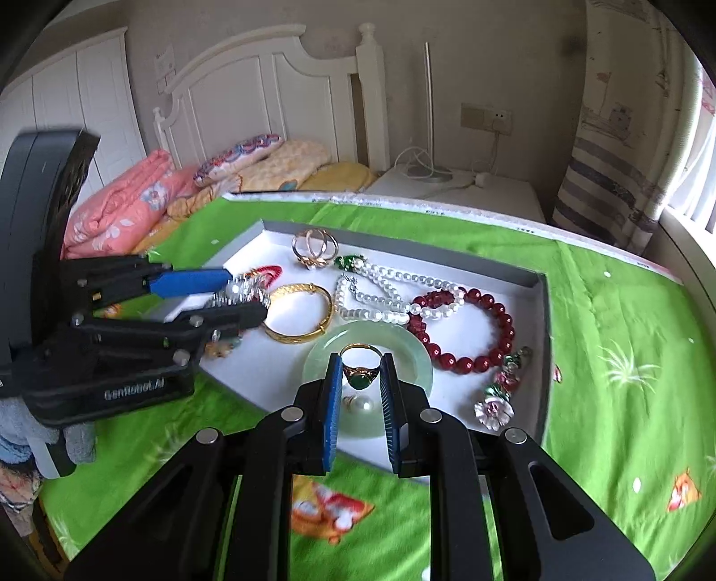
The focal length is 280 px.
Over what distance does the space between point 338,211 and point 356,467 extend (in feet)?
0.994

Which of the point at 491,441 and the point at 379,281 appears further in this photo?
the point at 379,281

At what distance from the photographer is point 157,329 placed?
0.095 meters

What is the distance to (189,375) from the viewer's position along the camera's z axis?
8.9 cm

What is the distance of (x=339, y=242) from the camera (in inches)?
10.43

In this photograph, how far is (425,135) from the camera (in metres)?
0.832

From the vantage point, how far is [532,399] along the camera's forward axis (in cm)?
13.3

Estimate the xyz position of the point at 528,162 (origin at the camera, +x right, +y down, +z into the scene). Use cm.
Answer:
(57.1, -45.5, 73.2)

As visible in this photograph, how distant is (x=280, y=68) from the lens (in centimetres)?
78.2

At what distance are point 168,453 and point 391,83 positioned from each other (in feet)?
3.499

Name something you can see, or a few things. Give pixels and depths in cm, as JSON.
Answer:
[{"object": "wall socket", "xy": [486, 119], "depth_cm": 70.5}, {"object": "white panelled wooden headboard", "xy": [269, 85], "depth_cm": 85.2}]

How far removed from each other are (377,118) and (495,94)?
0.419 metres

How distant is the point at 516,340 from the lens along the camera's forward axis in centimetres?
17.6

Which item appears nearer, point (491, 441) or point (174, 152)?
point (491, 441)

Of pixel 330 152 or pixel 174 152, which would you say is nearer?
pixel 330 152

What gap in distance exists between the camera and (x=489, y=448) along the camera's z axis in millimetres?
68

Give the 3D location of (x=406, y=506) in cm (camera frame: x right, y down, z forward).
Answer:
(2.4, 11.0, 11.2)

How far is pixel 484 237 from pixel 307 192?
10.97 inches
